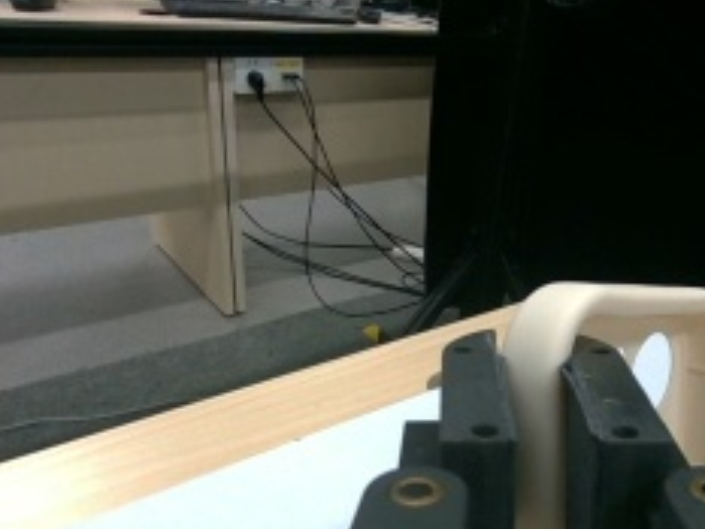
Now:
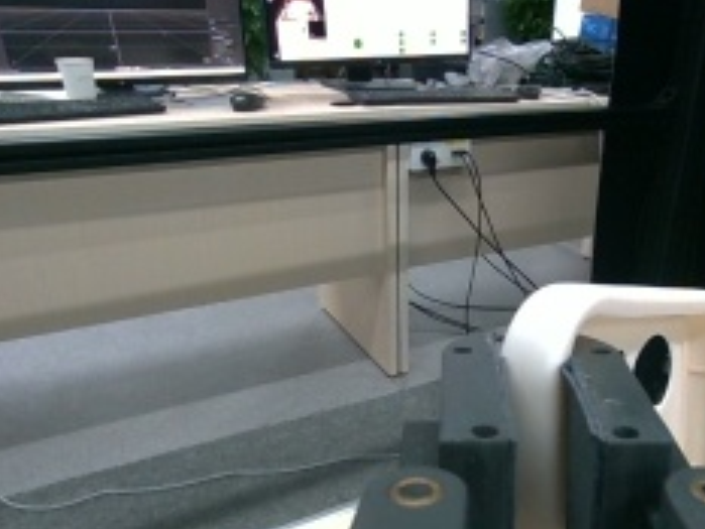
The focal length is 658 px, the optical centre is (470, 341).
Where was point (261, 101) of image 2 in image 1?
[53, 1]
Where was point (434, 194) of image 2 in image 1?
[264, 122]
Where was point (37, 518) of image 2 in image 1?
out of view
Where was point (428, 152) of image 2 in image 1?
[255, 74]
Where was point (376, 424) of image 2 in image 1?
[207, 366]
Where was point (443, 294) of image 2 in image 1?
[286, 230]
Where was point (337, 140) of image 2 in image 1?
[118, 48]
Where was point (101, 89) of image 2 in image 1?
out of view
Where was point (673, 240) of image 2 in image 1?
[506, 177]
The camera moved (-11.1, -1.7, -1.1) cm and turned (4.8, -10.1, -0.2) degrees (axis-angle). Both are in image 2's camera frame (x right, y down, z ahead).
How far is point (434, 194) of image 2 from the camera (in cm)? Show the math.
In image 1: (264, 122)
Lens distortion: small
With the camera's turn undone = (264, 122) rotated by (-4.8, 10.1, 0.2) degrees = (390, 188)
Parallax in x = 390 - 434 = -44 px
Pixels from centre = 390 - 470 = -80 px
Depth = (focal length × move right - pixels from centre × move ahead) / parallax = (658 × (-11.1) - (-80) × (-1.1)) / (-44) = (-7303.8 - 88) / (-44) = -7391.8 / (-44) = 168.0 cm
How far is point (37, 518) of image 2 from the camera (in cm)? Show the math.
In image 1: out of view, so can't triangulate
Depth by eye ≈ 133.4 cm
